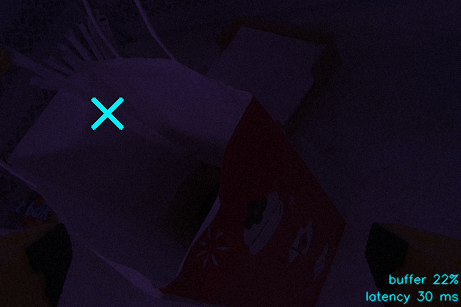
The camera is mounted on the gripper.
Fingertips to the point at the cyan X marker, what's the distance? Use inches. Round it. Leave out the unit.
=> 9
